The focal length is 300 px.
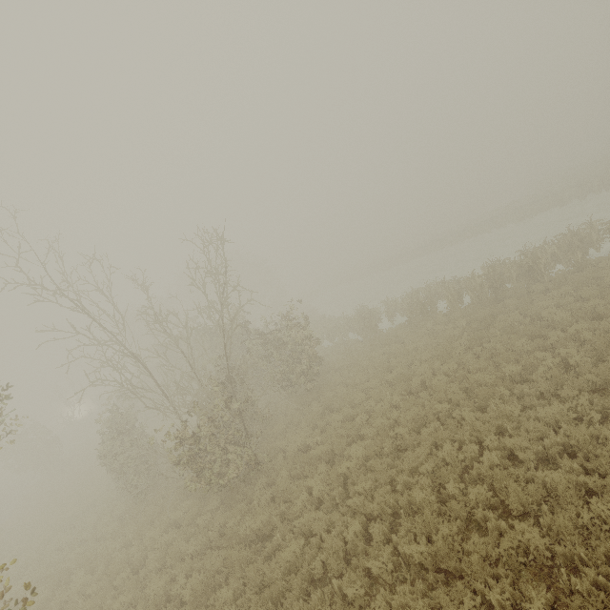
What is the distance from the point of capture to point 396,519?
755cm

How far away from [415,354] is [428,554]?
9.24 metres

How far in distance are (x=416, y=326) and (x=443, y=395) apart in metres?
8.83

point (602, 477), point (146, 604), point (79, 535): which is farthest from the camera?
point (79, 535)

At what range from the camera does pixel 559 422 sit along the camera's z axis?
25.7 ft

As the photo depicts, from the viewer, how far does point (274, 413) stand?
17219mm

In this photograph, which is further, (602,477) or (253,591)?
(253,591)

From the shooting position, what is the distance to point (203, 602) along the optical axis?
782cm

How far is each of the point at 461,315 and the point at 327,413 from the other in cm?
889

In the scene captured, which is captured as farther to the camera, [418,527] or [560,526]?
[418,527]

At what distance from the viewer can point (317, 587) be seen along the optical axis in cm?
658

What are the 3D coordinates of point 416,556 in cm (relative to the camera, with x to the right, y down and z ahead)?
(223, 500, 607)

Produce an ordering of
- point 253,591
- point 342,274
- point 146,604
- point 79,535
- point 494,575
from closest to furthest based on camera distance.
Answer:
point 494,575, point 253,591, point 146,604, point 79,535, point 342,274

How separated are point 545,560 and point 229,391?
12.4m

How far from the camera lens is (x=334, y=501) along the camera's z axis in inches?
358

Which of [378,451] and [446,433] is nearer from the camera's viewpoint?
[446,433]

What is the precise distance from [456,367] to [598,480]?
6423mm

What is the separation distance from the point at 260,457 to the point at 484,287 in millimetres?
14798

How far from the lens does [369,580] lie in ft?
21.5

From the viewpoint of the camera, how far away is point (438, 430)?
977cm

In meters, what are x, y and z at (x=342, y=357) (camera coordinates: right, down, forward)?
(2.46, 3.46, 19.94)

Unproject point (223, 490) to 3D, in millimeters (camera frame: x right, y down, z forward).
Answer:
(-3233, 7355, 12102)

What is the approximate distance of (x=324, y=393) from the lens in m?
15.6
